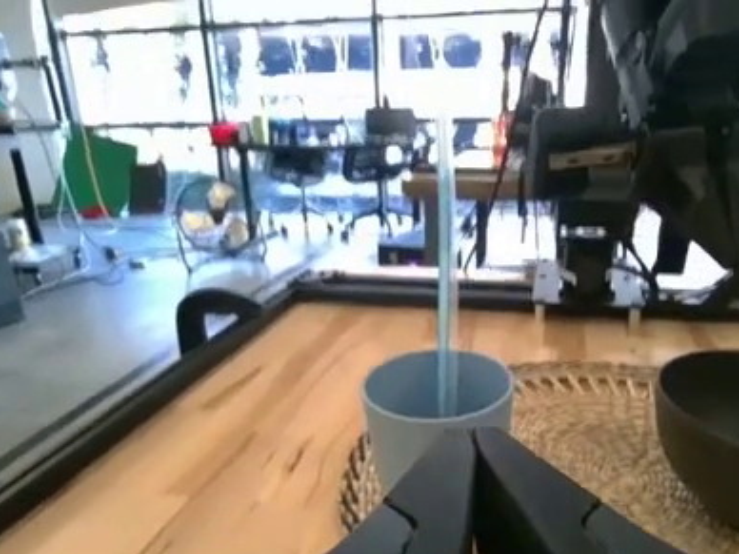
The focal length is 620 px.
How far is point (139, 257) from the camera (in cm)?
444.1
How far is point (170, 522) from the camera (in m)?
0.390
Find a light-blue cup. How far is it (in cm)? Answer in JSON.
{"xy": [406, 425], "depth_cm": 28.9}
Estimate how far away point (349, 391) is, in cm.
55.8
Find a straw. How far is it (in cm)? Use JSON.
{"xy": [448, 296], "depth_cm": 35.5}
